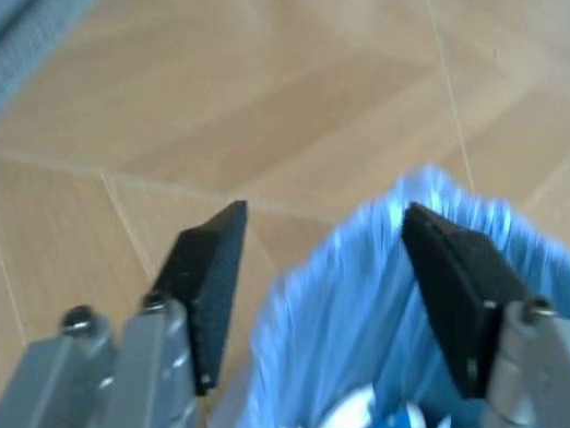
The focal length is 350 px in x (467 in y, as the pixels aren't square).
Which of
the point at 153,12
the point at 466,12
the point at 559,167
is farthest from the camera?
the point at 466,12

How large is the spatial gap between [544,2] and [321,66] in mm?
824

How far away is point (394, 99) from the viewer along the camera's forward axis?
0.726 meters

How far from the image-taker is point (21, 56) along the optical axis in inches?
27.19

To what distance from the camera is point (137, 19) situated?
0.797 m

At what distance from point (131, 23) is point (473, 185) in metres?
0.750

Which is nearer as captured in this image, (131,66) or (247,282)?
(247,282)

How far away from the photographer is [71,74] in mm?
682

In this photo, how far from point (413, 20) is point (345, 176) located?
50.9 centimetres

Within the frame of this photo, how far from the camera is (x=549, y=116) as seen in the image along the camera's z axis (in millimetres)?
751

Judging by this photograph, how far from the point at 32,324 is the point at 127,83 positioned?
38.0 centimetres

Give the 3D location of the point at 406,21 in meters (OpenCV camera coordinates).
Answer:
(0.319, -0.376, 0.908)

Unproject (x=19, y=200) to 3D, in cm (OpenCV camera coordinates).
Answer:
(-39.0, -1.5, 52.7)

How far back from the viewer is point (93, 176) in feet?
1.840

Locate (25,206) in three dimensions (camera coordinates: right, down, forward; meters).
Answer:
(-0.377, -0.007, 0.522)

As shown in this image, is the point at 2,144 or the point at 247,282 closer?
the point at 247,282

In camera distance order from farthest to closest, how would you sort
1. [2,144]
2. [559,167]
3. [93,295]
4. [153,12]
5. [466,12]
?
[466,12] > [153,12] > [559,167] > [2,144] > [93,295]

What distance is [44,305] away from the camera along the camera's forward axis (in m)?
0.450

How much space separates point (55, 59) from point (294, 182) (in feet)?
1.682

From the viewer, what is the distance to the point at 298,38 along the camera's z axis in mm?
814

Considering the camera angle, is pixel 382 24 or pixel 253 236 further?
pixel 382 24

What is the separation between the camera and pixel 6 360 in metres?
0.413

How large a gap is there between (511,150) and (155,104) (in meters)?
0.692
